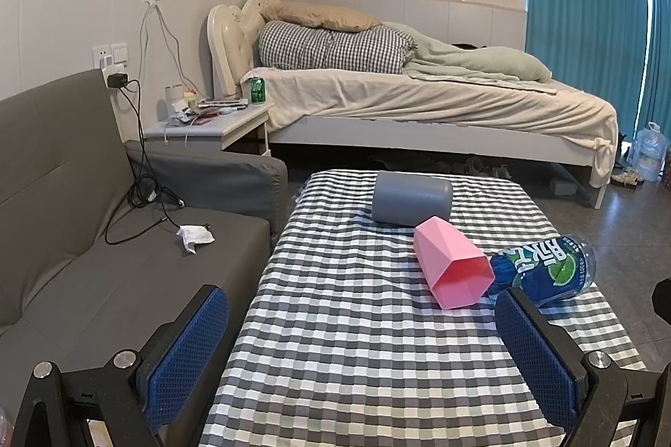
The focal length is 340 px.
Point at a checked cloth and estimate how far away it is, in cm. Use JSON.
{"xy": [365, 405], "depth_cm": 21.7}
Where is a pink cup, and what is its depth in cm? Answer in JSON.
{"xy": [458, 272], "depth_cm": 29.9}
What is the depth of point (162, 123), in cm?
115.8
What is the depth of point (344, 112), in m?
1.538
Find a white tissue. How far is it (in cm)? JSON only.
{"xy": [193, 235], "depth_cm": 71.0}
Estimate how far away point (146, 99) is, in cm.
109.6
